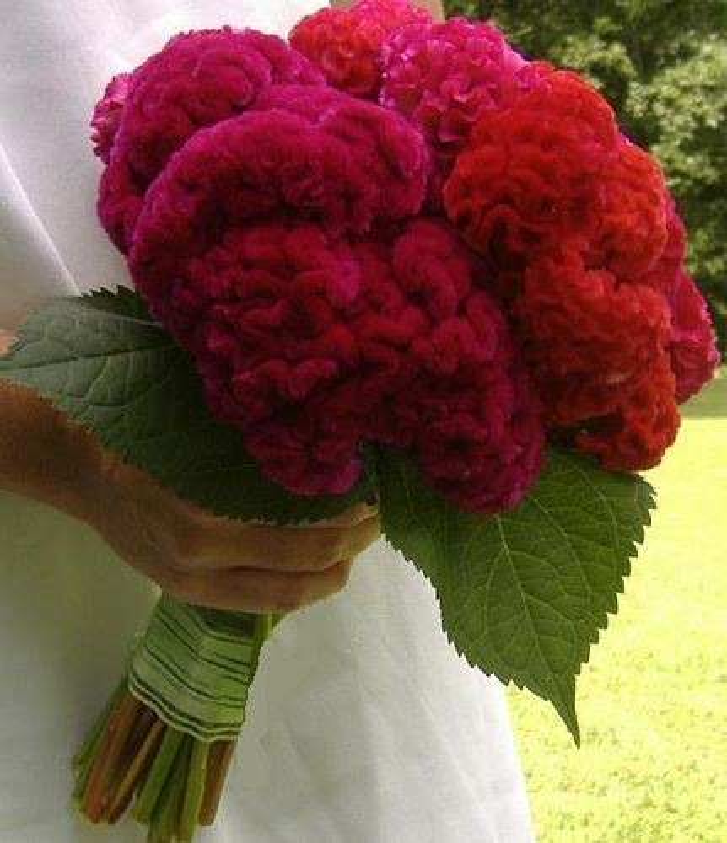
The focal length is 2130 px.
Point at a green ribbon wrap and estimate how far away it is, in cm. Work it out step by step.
Pixel: (198, 666)
Edges: (184, 732), (211, 609)
Apparent size = sqrt((211 - 184)**2 + (732 - 609)**2) = 126 px
Real size ~ 5.6 cm
Distance from the camera = focal length * real size / apparent size = 2130 * 5.6 / 126 = 94.7 cm
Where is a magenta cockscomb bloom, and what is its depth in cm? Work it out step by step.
Pixel: (184, 108)
Edges: (98, 201), (263, 34)
Apparent size = sqrt((263 - 98)**2 + (201 - 34)**2) = 235 px
Real size ~ 9.0 cm
Distance from the camera = focal length * real size / apparent size = 2130 * 9.0 / 235 = 81.6 cm
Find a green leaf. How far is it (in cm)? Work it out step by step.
Pixel: (523, 567)
Edges: (382, 513), (614, 601)
Apparent size = sqrt((614 - 382)**2 + (601 - 513)**2) = 248 px
Real size ~ 10.0 cm
Distance from the camera = focal length * real size / apparent size = 2130 * 10.0 / 248 = 85.9 cm
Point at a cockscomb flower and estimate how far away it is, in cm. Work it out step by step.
Pixel: (368, 361)
Edges: (210, 270), (540, 439)
Apparent size = sqrt((540 - 210)**2 + (439 - 270)**2) = 371 px
Real size ~ 13.5 cm
Distance from the camera = focal length * real size / apparent size = 2130 * 13.5 / 371 = 77.5 cm
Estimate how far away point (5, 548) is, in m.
0.922
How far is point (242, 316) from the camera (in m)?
0.765
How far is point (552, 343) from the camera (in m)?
0.790
